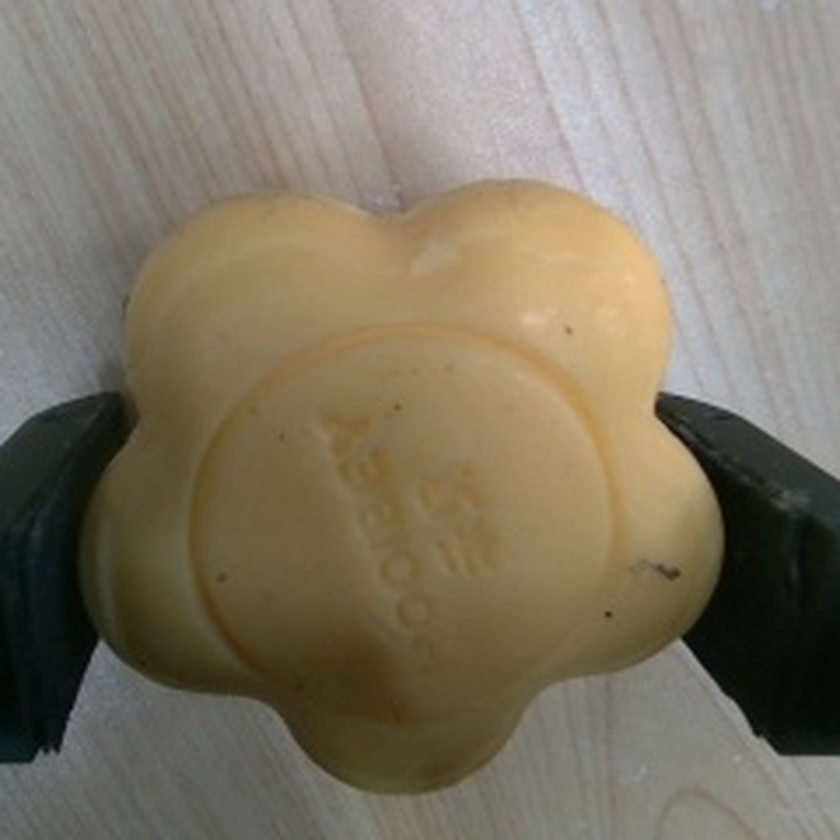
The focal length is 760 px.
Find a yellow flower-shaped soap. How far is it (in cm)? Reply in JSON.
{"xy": [404, 526], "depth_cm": 5.6}
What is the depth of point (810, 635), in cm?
6.5
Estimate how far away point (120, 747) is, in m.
0.11
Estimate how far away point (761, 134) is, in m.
0.09
